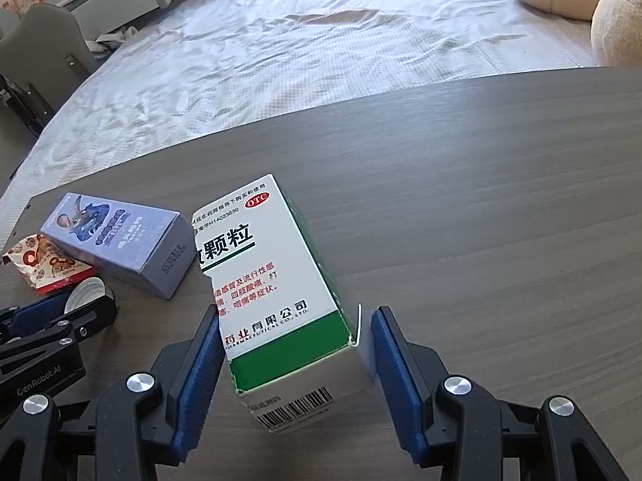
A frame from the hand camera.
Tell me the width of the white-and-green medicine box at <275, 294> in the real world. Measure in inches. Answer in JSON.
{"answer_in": 1.4}
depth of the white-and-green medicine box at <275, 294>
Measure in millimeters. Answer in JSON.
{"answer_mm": 107}
